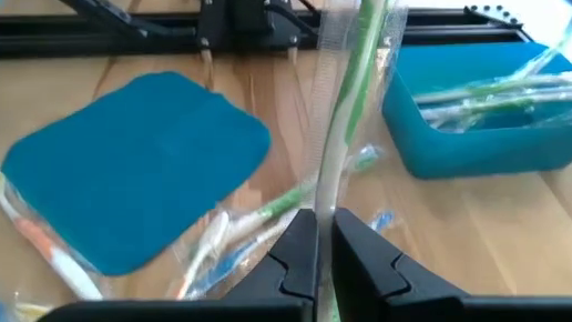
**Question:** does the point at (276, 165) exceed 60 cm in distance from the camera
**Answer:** Nope

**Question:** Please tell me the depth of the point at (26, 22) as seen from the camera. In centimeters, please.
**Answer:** 45.2 cm

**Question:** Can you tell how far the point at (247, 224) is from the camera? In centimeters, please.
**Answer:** 27.8 cm

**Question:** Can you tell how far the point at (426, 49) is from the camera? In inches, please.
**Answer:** 14.1 in

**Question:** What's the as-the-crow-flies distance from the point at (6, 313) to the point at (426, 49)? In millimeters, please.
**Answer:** 401 mm

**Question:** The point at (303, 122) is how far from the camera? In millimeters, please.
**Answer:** 375 mm

